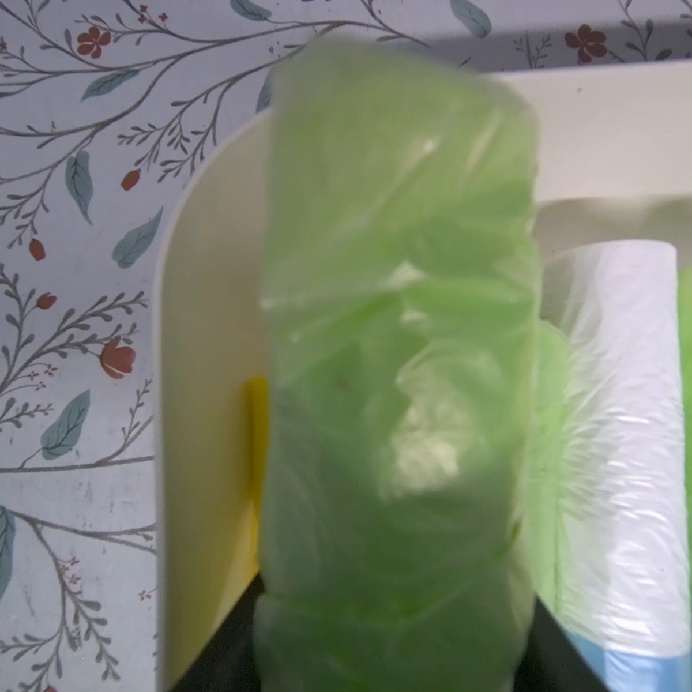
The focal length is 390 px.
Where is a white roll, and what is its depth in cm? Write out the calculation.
Position in the image: (610, 284)
Edges: (562, 468), (684, 463)
Size in pixels = √((684 - 562)² + (468 - 463)²) = 122 px
Physical size ≈ 3.7 cm
Depth = focal length × physical size / size in pixels = 390 × 3.7 / 122 = 11.8 cm
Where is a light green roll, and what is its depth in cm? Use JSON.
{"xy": [556, 419], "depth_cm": 11.8}
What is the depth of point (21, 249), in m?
0.18
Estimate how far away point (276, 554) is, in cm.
6.7
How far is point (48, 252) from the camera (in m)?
0.18
